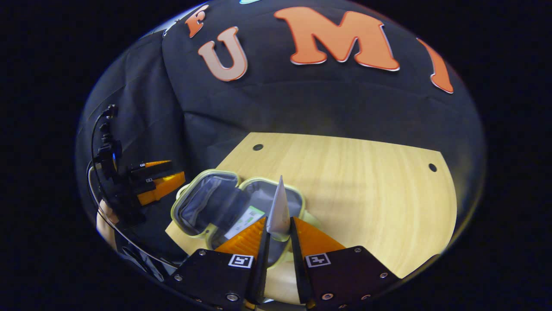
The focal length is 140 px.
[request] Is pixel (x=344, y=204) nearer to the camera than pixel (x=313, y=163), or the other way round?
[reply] pixel (x=344, y=204)
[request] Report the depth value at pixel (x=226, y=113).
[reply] ~70.3 cm
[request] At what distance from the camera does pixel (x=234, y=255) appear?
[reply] ~6.6 cm
